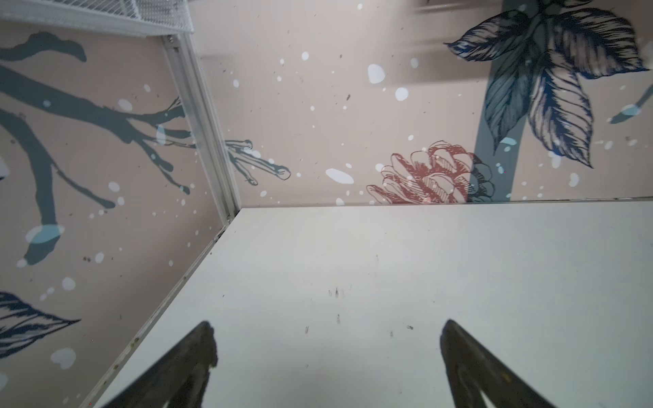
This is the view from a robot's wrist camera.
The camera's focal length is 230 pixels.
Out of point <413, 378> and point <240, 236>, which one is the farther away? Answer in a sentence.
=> Of point <413, 378> and point <240, 236>, the camera is farther from point <240, 236>.
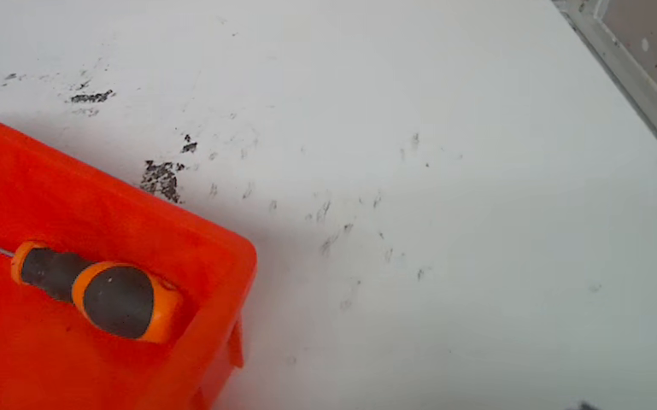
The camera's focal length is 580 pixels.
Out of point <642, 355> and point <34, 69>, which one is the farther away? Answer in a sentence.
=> Of point <642, 355> and point <34, 69>, the camera is farther from point <34, 69>.
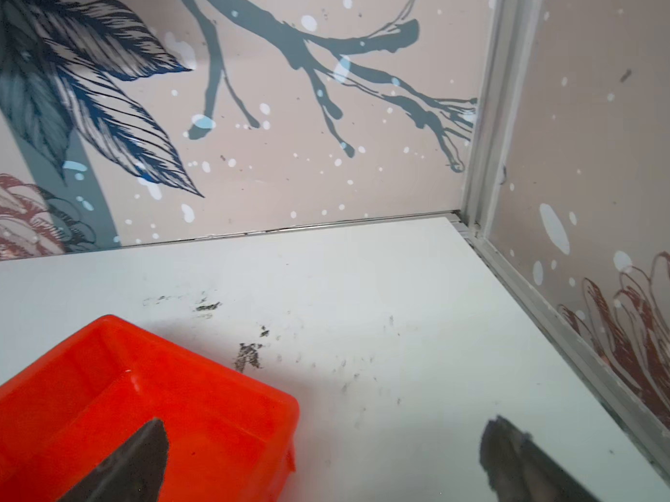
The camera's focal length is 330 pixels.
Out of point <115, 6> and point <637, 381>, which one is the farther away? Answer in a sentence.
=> Of point <115, 6> and point <637, 381>, the camera is farther from point <115, 6>.
